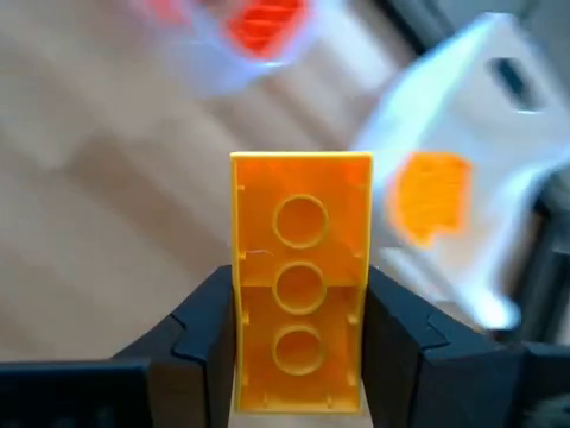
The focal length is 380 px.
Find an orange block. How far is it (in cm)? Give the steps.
Location: (302, 194)
Edges: (234, 282), (366, 282)
Apparent span = 366 - 234 = 132 px
Physical span ≈ 3.0 cm
Distance from the camera = focal length * physical span / apparent span = 380 * 3.0 / 132 = 8.6 cm
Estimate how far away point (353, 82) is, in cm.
31.3
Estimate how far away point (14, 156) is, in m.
0.208
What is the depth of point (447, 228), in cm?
33.5
